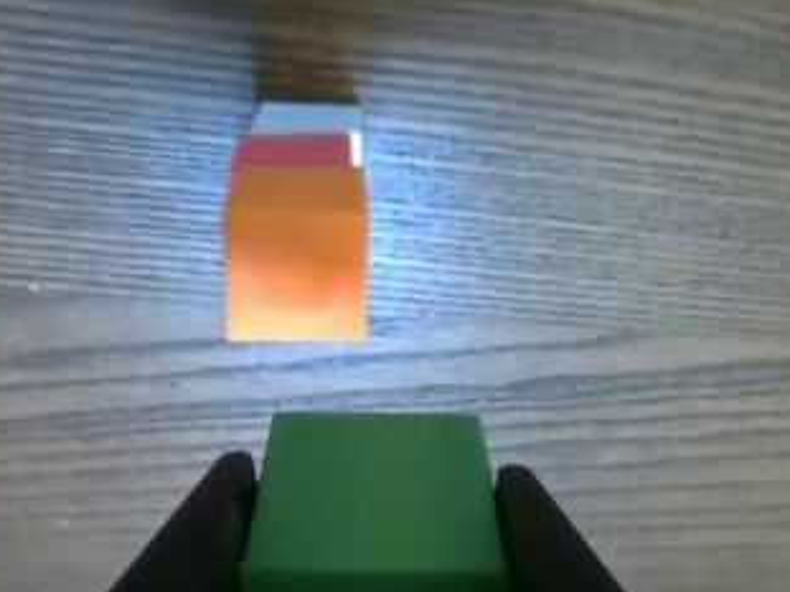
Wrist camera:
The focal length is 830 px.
Q1. How much jaw opening does the orange cube at <298, 268> require?
A1. 2.5 cm

Q2. From the camera, how far is the pale cube at <311, 120>?
A2. 19.8 cm

Q3. Which is closer to where the photo was taken from, the green cube at <374, 527> or the orange cube at <298, 268>?
A3. the green cube

